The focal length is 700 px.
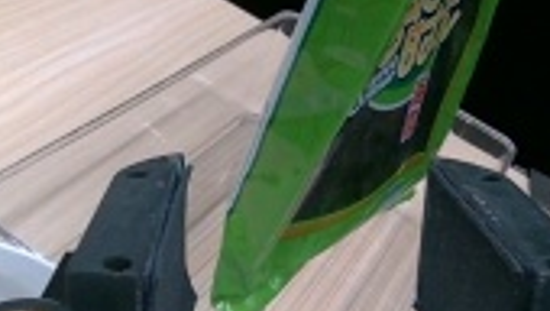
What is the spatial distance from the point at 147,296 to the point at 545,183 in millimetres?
502

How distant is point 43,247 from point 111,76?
158mm

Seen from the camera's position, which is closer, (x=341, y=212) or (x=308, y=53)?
(x=308, y=53)

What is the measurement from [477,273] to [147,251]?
4.3 centimetres

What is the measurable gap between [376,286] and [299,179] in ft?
0.77

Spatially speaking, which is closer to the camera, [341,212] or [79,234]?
[341,212]

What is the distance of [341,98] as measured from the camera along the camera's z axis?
0.16 meters

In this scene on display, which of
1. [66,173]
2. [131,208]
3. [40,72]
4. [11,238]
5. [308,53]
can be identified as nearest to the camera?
[131,208]

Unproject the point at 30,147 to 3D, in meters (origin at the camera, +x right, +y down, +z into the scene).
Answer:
(-0.131, -0.004, 0.375)

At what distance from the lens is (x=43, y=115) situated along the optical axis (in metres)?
0.40

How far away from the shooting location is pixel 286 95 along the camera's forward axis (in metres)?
0.16

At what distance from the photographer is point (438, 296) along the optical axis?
106mm

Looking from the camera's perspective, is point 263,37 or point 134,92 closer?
point 134,92

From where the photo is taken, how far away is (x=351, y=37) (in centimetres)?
15.0

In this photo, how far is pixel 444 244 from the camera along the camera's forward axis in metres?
0.10

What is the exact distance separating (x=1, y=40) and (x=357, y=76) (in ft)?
1.14

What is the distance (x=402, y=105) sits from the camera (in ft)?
0.65

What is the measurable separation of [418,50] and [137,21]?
0.36 metres

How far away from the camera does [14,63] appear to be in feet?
1.39

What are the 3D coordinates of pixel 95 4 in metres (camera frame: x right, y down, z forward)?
(-0.129, -0.107, 0.513)

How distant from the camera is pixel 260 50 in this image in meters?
0.55

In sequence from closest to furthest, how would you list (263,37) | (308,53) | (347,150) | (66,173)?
1. (308,53)
2. (347,150)
3. (66,173)
4. (263,37)

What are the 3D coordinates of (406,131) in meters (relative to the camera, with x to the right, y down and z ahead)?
(0.038, -0.007, 0.209)
